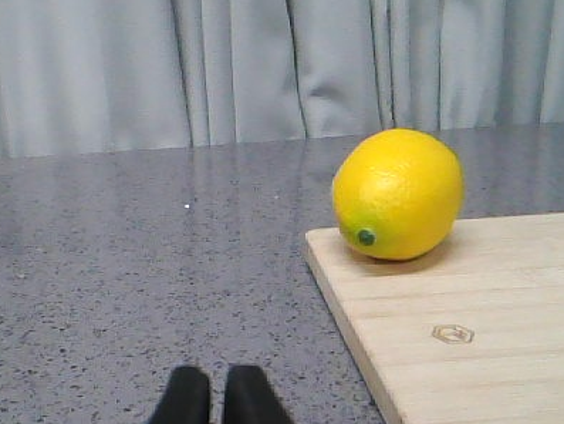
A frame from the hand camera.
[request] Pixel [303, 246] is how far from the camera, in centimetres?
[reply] 45.7 cm or so.
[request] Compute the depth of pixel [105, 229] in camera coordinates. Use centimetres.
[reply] Approximately 49.6 cm.
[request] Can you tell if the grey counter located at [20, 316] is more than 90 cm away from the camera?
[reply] No.
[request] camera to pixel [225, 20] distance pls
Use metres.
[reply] I'd say 0.689 m.
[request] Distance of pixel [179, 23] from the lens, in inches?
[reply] Depth: 27.7 in.
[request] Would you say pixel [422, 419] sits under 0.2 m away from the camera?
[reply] No.
